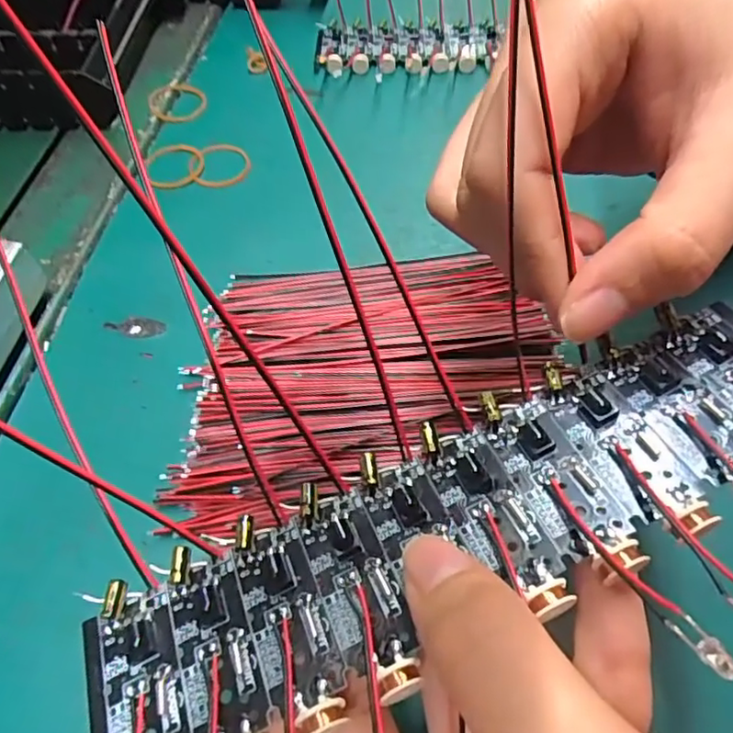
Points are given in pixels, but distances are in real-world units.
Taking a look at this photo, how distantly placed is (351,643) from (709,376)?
0.316 ft

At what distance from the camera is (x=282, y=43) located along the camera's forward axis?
36.1 cm

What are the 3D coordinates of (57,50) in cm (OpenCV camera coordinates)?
(-17.1, -17.4, 31.9)

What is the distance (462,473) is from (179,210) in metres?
0.224

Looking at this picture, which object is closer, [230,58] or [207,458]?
[207,458]

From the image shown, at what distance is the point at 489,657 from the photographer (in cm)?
8.6

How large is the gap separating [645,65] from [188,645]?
153mm

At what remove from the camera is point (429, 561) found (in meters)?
0.110

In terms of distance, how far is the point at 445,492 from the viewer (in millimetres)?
128

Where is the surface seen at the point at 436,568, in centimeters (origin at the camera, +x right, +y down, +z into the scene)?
(1.3, 3.7, 10.7)

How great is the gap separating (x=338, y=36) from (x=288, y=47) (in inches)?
1.26

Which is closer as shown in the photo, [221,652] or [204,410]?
[221,652]

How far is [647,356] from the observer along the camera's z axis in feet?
0.445

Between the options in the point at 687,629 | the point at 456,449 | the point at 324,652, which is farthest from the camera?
the point at 456,449

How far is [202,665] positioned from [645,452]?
0.332 ft

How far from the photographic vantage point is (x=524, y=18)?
0.360ft

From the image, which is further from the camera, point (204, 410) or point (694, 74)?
point (204, 410)

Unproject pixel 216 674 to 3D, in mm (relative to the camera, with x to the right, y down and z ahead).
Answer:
(-30, 61, 115)

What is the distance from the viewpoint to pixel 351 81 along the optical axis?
0.342 metres

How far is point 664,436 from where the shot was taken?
4.85 inches

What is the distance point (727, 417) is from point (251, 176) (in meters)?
0.250

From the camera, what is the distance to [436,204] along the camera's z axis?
15.7cm

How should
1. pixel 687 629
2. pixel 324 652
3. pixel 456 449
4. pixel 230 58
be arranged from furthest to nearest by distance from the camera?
pixel 230 58, pixel 456 449, pixel 324 652, pixel 687 629
